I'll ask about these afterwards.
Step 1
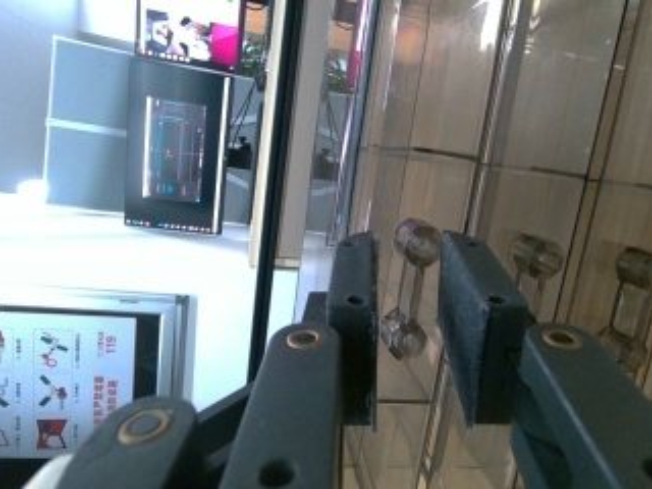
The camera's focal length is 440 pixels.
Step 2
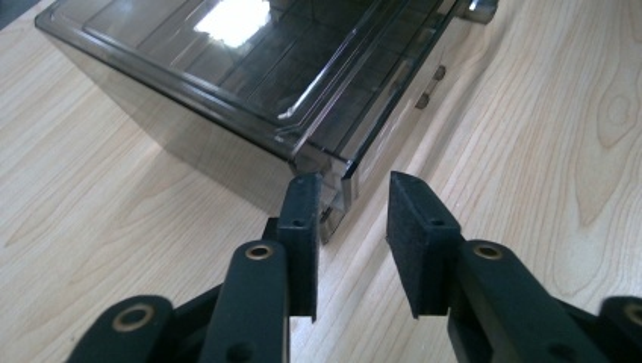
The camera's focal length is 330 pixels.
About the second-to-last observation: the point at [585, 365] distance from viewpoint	0.06 m.
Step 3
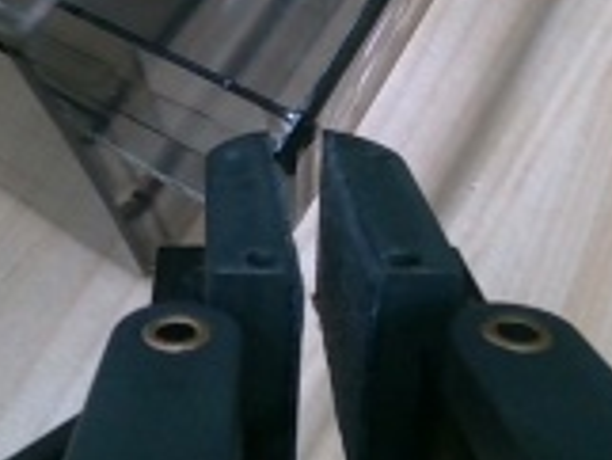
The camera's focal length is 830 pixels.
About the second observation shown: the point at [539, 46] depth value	0.24 m.
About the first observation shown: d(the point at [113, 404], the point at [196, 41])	1.30 m.
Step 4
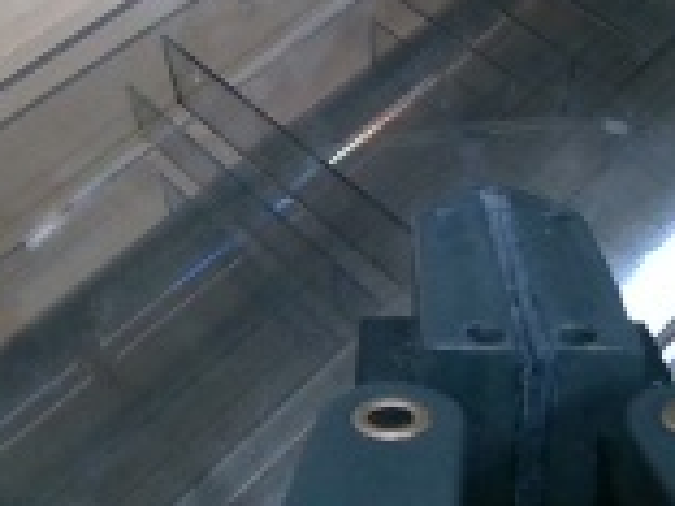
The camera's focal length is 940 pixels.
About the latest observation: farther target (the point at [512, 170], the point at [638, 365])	The point at [512, 170].
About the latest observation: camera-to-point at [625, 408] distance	0.07 m.
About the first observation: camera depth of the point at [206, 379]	1.61 m.
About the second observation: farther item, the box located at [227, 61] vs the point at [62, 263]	The point at [62, 263].
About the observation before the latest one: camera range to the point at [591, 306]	0.20 m.
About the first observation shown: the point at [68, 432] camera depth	1.59 m.
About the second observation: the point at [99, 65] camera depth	0.13 m.
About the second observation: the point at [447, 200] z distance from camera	0.19 m.
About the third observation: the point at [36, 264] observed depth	0.20 m.
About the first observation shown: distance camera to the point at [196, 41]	1.60 m.
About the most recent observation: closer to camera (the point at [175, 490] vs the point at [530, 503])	The point at [530, 503].
